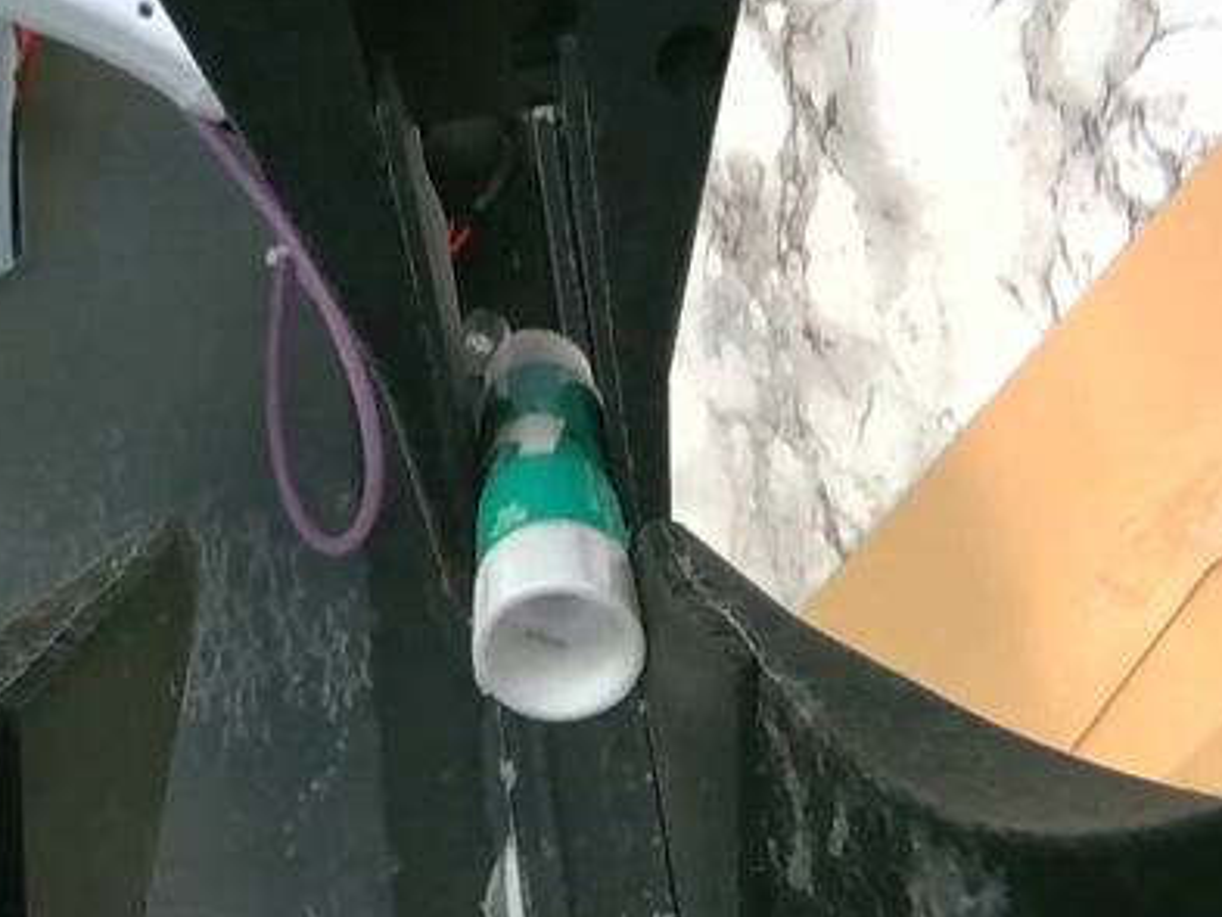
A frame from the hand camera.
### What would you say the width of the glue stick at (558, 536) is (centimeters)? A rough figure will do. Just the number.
2

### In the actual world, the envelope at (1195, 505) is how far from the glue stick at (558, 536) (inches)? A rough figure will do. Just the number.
12

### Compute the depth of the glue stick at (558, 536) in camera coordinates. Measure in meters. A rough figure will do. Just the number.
0.14

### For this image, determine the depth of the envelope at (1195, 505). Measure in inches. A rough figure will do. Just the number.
14

